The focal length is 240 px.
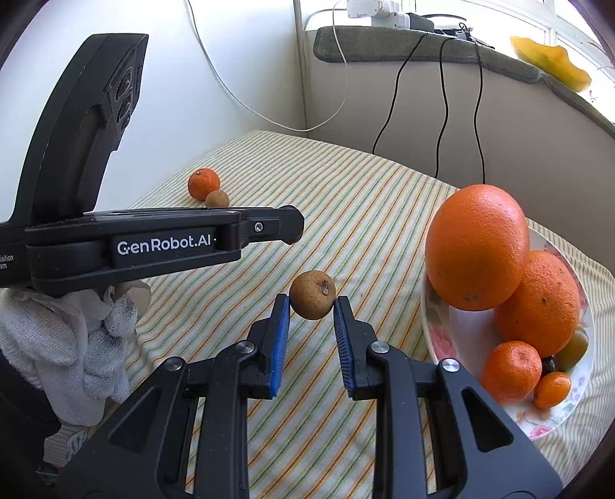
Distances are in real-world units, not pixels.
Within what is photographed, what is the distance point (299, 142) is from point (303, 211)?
16.0cm

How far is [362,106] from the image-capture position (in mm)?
386

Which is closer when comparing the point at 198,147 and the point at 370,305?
the point at 370,305

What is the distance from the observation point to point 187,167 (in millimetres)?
323

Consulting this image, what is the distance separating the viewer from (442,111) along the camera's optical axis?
0.297 m

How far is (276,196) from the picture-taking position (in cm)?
24.8

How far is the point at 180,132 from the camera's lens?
295 mm

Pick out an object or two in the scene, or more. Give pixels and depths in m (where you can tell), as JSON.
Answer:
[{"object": "mandarin", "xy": [511, 371]}, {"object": "small brown round fruit", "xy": [311, 294], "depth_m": 0.113}, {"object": "floral plate", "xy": [436, 338], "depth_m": 0.105}]

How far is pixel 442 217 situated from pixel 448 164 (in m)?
0.332

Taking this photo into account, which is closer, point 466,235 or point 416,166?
point 466,235

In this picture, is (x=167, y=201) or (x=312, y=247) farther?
(x=167, y=201)

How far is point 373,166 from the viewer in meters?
0.269

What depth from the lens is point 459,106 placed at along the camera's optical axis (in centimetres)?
27.3

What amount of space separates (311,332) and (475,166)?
1.308 ft

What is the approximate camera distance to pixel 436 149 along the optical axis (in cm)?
34.5

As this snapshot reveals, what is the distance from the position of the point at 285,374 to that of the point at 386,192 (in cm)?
19.5

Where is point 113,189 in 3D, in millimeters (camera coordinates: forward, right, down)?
(243, -274, -76)

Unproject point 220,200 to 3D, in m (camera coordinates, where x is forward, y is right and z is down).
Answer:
(0.227, -0.090, -0.043)
